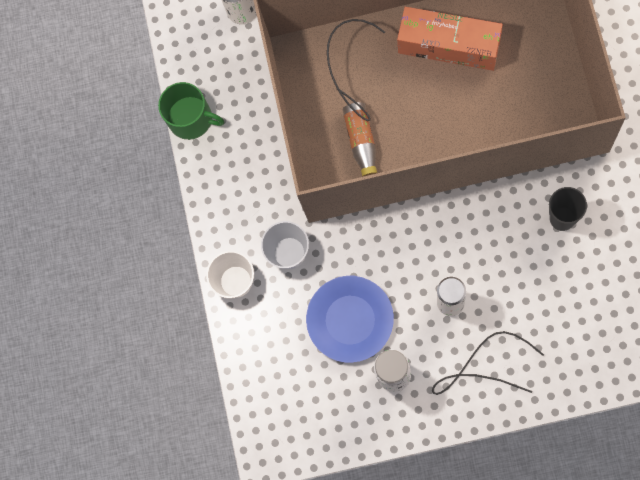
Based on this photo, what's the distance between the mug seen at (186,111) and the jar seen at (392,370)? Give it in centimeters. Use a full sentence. In the real scene, the mug seen at (186,111) and the jar seen at (392,370) are separated by 69cm, point to point.
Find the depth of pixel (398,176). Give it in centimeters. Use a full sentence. The distance between the lens and pixel (398,176) is 234cm.
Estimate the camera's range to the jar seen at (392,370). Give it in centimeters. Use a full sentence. The distance from the camera to the jar seen at (392,370) comes out to 231cm.
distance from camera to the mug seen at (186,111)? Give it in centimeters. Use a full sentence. The mug seen at (186,111) lies at roughly 259cm from the camera.
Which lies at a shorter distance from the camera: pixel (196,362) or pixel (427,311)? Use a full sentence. Weighing pixel (196,362) against pixel (427,311) for camera distance, the nearer is pixel (427,311).
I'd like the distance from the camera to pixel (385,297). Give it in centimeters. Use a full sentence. The distance between the lens and pixel (385,297) is 246cm.
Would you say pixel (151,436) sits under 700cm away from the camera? Yes.
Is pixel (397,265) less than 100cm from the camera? No.
